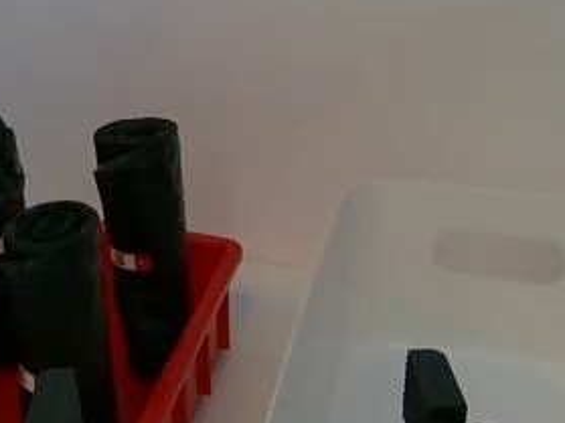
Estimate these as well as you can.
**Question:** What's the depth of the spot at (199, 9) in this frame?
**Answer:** 21.5 inches.

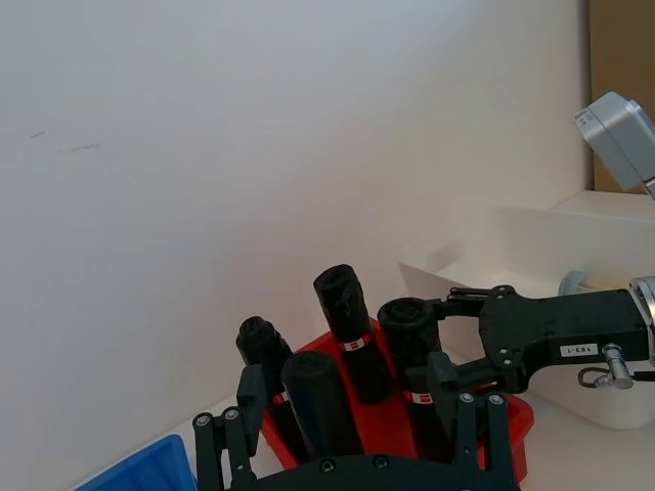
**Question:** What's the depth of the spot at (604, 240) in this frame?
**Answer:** 18.3 inches.

